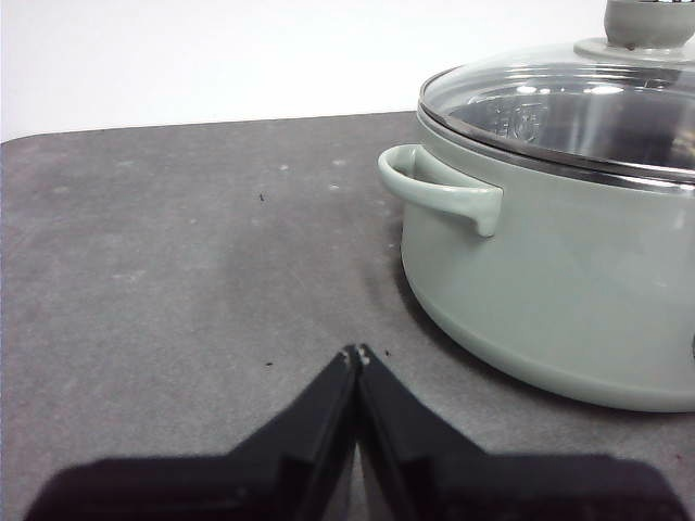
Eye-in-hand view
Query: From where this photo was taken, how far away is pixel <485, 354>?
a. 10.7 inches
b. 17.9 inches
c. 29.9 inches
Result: a.
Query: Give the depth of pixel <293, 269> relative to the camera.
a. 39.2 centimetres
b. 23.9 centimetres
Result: a.
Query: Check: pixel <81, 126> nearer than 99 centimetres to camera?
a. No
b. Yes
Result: b.
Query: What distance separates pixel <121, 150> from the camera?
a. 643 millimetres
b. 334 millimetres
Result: a.
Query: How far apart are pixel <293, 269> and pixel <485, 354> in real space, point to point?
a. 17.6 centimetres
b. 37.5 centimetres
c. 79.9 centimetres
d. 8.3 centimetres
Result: a.
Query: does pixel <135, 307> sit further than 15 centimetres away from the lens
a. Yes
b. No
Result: a.
